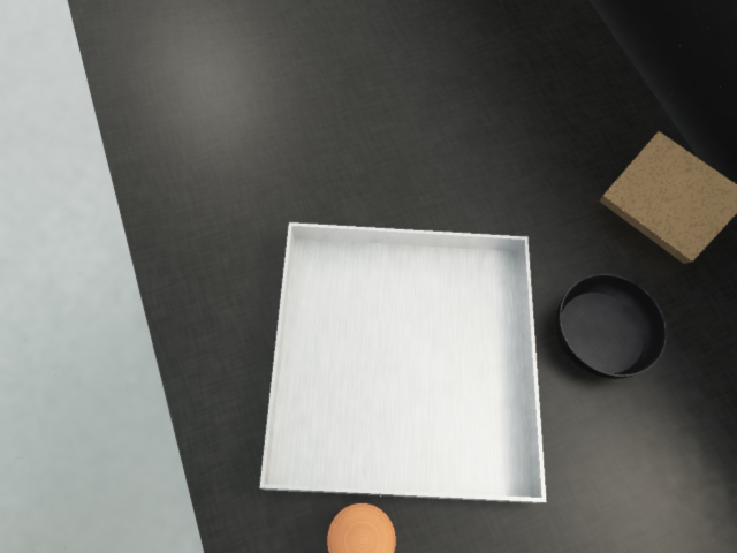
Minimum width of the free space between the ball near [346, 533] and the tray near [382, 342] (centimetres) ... 1.0 centimeters
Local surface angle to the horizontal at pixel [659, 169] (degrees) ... 27 deg
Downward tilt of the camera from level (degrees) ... 67 deg
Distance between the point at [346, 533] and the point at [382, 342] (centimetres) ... 21.6 centimeters
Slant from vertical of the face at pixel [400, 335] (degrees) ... 90 deg
